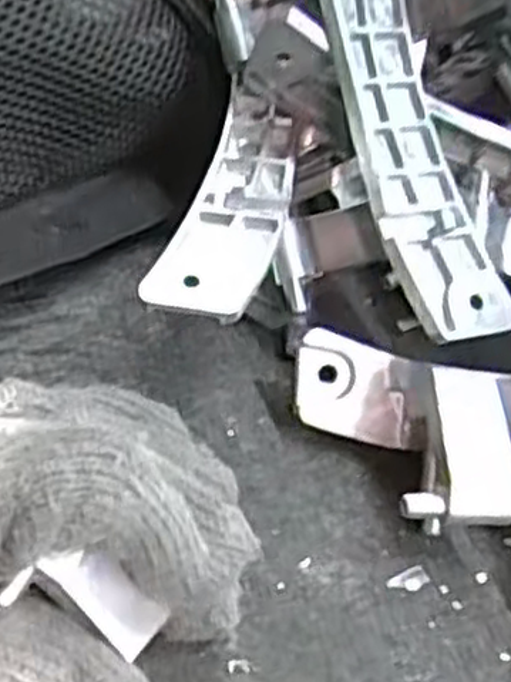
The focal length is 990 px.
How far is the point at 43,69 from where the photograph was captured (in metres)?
0.310

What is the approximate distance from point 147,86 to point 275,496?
0.469ft

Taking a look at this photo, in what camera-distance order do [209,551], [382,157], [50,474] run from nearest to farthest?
[50,474]
[209,551]
[382,157]

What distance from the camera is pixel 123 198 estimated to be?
13.86 inches

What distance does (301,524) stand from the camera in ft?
0.964

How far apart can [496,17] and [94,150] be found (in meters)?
0.144

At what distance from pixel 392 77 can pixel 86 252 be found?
108mm

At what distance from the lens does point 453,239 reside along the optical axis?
30.1cm

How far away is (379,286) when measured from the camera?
1.146ft

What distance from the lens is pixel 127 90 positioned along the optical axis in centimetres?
33.4

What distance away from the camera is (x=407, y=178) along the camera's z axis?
11.73 inches

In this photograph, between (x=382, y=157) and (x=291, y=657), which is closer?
(x=291, y=657)

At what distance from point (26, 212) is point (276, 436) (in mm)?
116

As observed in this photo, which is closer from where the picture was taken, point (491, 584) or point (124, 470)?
point (124, 470)

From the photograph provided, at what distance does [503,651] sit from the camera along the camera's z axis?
0.282 m

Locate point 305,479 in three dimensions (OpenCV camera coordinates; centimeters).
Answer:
(1.5, 4.2, 30.4)

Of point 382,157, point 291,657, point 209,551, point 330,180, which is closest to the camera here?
point 209,551

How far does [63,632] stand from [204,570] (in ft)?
0.117

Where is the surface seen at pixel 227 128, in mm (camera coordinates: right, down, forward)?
(-10, -67, 325)

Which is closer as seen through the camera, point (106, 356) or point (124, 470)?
point (124, 470)

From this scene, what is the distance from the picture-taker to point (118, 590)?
22.7cm

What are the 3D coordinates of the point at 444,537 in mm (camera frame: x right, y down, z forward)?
(56, 58, 299)
